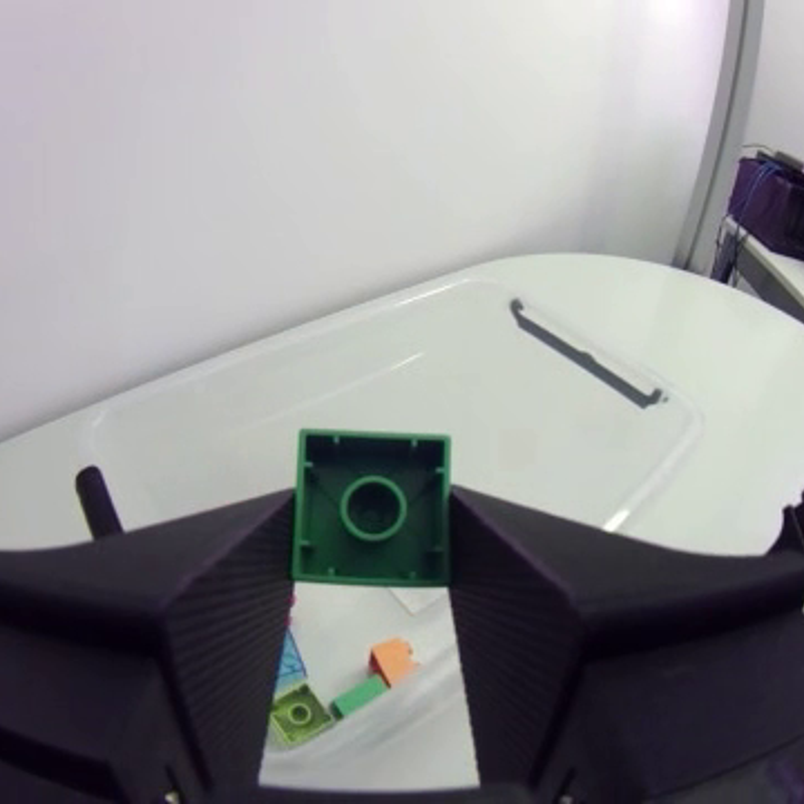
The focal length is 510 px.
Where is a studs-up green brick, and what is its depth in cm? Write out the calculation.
Pixel: (374, 476)
Opposite edges: (369, 584), (375, 435)
Apparent span = sqrt((375 - 369)^2 + (584 - 435)^2) = 149 px
Real span: about 3.1 cm
Depth = focal length * real span / apparent span = 510 * 3.1 / 149 = 10.6 cm
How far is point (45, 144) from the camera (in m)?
0.334
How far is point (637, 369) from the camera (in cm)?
26.8
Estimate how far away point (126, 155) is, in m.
0.389
